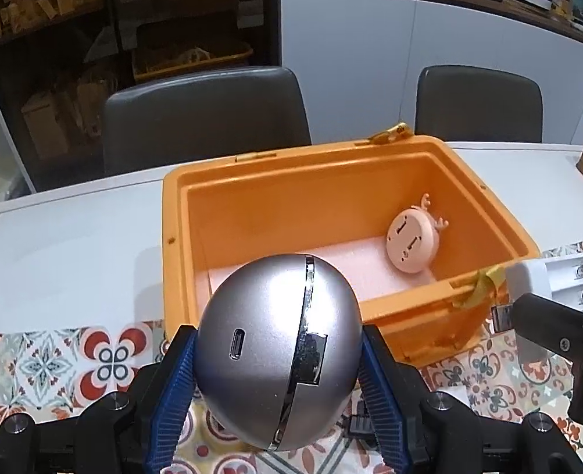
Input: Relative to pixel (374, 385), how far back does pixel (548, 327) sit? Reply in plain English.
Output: Just about 2.3 cm.
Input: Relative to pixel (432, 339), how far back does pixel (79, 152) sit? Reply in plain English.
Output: Just about 70.1 cm.
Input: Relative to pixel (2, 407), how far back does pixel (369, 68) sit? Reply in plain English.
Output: Just about 66.1 cm.
